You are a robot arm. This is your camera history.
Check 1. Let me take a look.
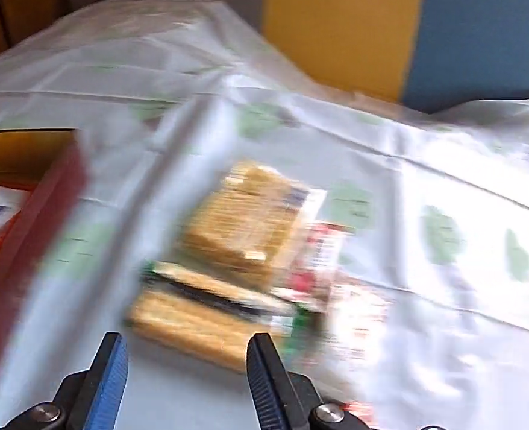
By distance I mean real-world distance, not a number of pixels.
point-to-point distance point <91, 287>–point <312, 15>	83.5 cm
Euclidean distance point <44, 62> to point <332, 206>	49.5 cm
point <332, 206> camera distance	31.7 cm
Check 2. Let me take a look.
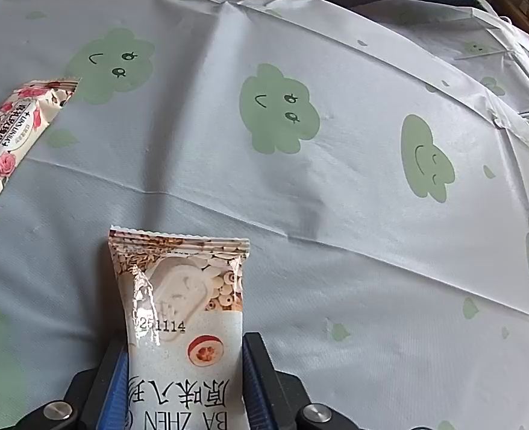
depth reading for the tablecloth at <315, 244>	15.6 cm
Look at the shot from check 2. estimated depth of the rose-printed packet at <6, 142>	11.5 cm
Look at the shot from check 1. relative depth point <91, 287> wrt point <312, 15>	-58.6 cm
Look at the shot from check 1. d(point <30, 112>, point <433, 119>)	84.9 cm
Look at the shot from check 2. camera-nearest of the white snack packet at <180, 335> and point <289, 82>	the white snack packet at <180, 335>
